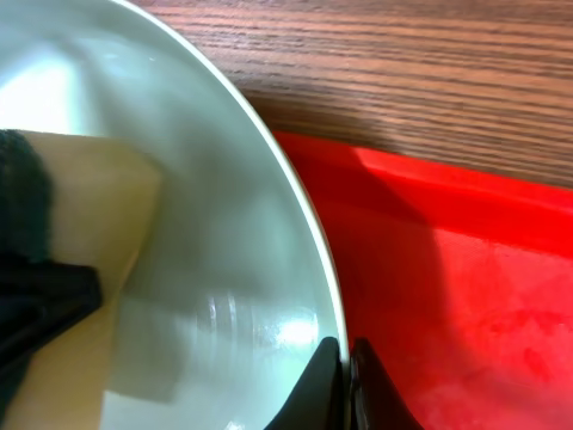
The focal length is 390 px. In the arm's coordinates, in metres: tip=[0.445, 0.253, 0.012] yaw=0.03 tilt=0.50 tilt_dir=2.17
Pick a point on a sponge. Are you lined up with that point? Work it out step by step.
Sponge: pixel (74, 227)
Spot straight below the gripper: (362, 333)
Error right in the picture ≈ -0.074 m
Error up in the picture ≈ 0.030 m
Picture right, in the arm's axes = (cos(yaw), sin(yaw)) = (cos(0.03), sin(0.03)) = (1.000, 0.030)
Picture up, in the arm's axes = (-sin(yaw), cos(yaw)) = (-0.030, 1.000)
Move = error right · picture right + error up · picture up = -0.074 · (1.000, 0.030) + 0.030 · (-0.030, 1.000) = (-0.075, 0.028) m
Target = tip + move = (0.445, 0.253) + (-0.075, 0.028) = (0.370, 0.281) m
Length of the move = √((-0.075)² + 0.028²) = 0.080 m
Lined up (within 0.02 m)? 0.080 ≥ 0.02, so no
